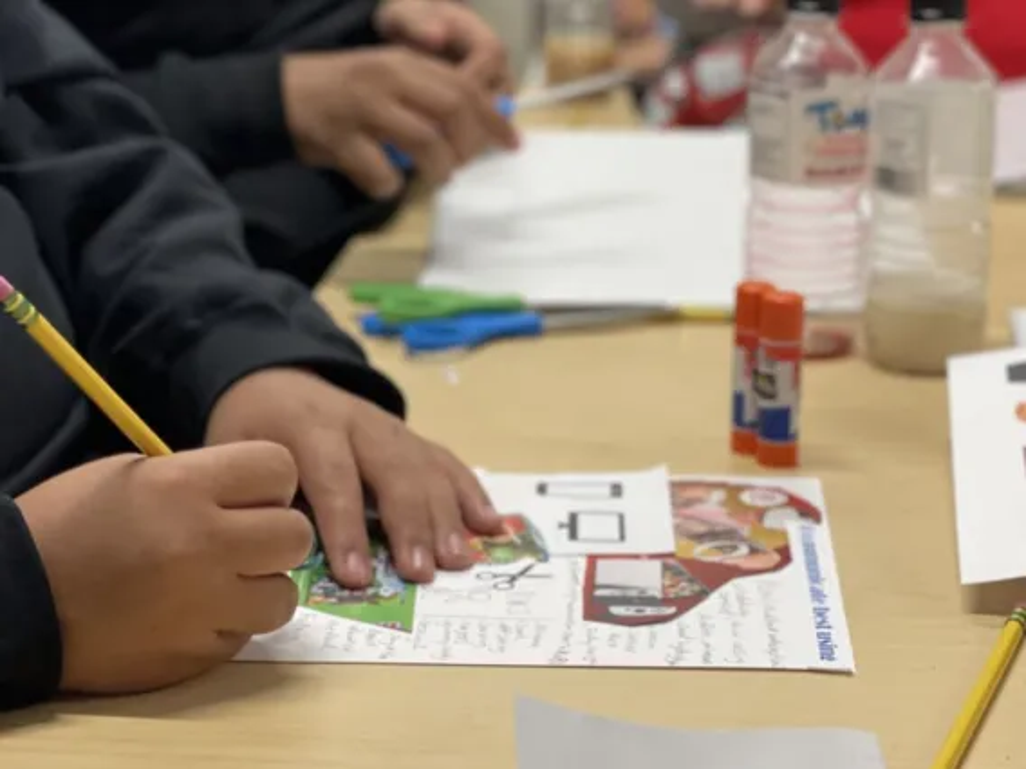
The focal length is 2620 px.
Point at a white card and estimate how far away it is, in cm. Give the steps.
Pixel: (591, 509)
Edges: (490, 495), (672, 522)
Apparent size = sqrt((672 - 490)^2 + (522 - 495)^2) = 184 px
Real size: about 8.6 cm
Depth = focal length * real size / apparent size = 2620 * 8.6 / 184 = 122.5 cm
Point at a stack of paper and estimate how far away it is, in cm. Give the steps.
Pixel: (600, 221)
Edges: (434, 231), (745, 210)
Apparent size = sqrt((745 - 434)^2 + (231 - 210)^2) = 312 px
Real size: about 19.9 cm
Depth = focal length * real size / apparent size = 2620 * 19.9 / 312 = 167.1 cm
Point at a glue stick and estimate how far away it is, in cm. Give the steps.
Pixel: (779, 378)
Edges: (775, 466), (783, 291)
Apparent size = sqrt((783 - 775)^2 + (466 - 291)^2) = 175 px
Real size: about 8.5 cm
Depth = focal length * real size / apparent size = 2620 * 8.5 / 175 = 127.3 cm
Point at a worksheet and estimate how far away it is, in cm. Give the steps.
Pixel: (602, 598)
Edges: (239, 657), (835, 565)
Apparent size = sqrt((835 - 239)^2 + (657 - 565)^2) = 603 px
Real size: about 26.1 cm
Depth = focal length * real size / apparent size = 2620 * 26.1 / 603 = 113.4 cm
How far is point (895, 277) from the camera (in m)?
1.40
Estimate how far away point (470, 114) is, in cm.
171.9
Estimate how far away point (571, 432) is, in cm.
132.6
